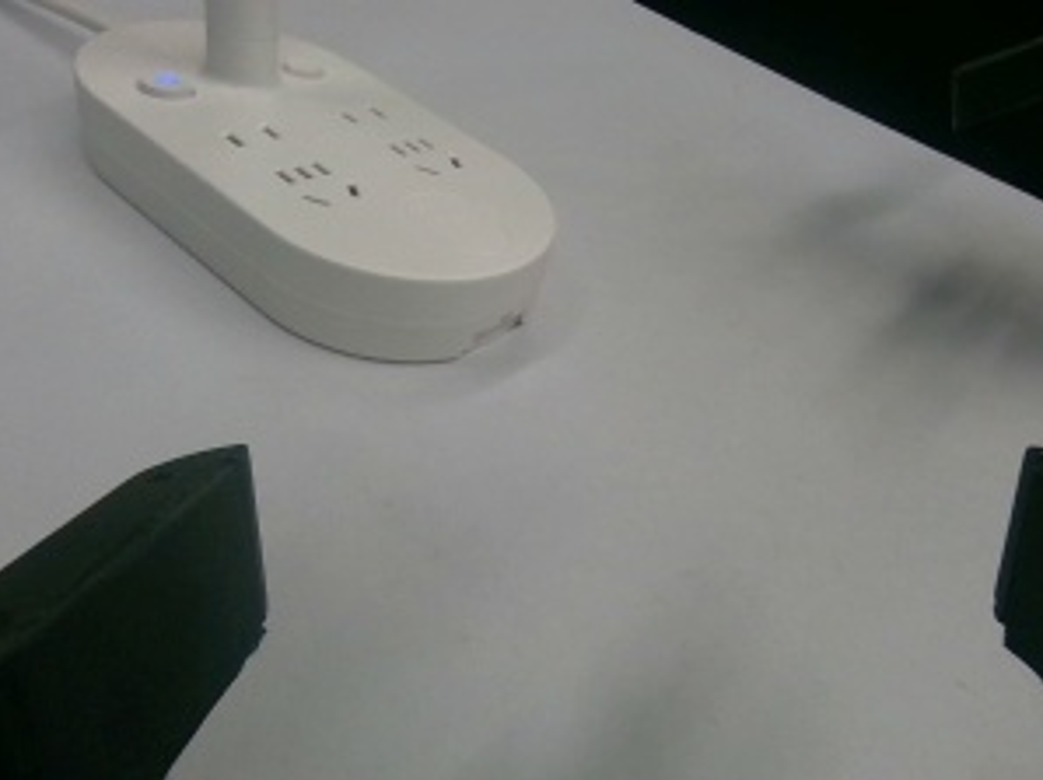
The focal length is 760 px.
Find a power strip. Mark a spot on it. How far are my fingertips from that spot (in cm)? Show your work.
Where the fingertips would meet: at (625, 470), depth ≈ 11.4 cm
Power strip: at (351, 211), depth ≈ 21.6 cm
Ahead = object depth - fingertip depth = 21.6 - 11.4 = 10.2 cm
Right of the fingertips ≈ -6.9 cm
Down from the fingertips ≈ -6.7 cm
Distance = √(ahead² + right² + down²) = √(10.2² + (-6.9)² + (-6.7)²) = 14.0 cm
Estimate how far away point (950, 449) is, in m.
0.267
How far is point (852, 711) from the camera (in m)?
0.177
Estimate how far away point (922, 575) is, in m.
0.216
